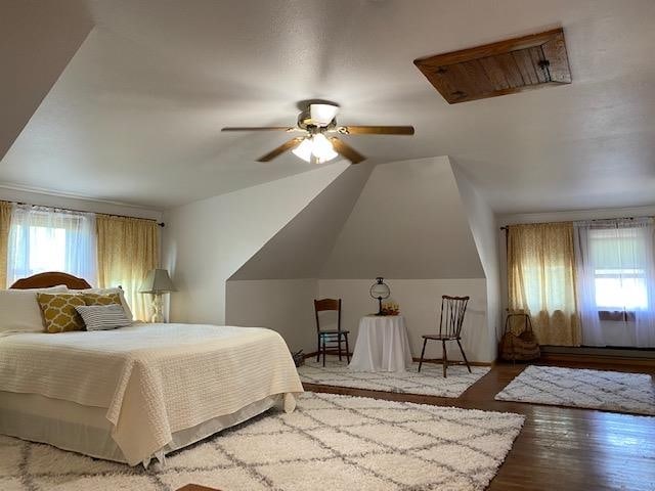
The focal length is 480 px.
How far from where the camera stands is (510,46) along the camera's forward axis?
2.39 metres

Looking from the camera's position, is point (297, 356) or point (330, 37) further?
point (297, 356)

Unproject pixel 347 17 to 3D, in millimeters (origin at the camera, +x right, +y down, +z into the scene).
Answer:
(90, -1031, 2176)

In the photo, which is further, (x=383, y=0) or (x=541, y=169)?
(x=541, y=169)

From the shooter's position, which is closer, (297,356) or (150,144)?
(150,144)

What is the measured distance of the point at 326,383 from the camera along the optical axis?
5203mm

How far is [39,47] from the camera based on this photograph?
2076 mm

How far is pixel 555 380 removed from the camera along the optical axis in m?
5.24

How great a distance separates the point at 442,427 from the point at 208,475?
1.75 meters

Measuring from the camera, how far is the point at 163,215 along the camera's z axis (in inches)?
246

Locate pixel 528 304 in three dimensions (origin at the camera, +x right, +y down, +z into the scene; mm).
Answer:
(3059, 895, 7309)

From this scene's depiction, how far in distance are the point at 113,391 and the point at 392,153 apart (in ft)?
10.8

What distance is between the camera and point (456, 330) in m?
5.85

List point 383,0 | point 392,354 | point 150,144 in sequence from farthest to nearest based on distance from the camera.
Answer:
point 392,354, point 150,144, point 383,0

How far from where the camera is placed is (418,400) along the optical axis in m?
4.42

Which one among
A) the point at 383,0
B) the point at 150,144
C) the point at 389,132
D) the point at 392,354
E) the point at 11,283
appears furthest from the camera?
the point at 392,354

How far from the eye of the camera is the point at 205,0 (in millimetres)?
1993

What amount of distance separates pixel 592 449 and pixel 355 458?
154 centimetres

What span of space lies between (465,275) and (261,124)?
379 centimetres

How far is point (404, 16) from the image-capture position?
2.17 metres

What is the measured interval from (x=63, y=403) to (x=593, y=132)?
4350 millimetres

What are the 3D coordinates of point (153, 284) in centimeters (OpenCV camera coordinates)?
(-203, 46, 560)

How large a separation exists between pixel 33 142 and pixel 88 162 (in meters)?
0.55
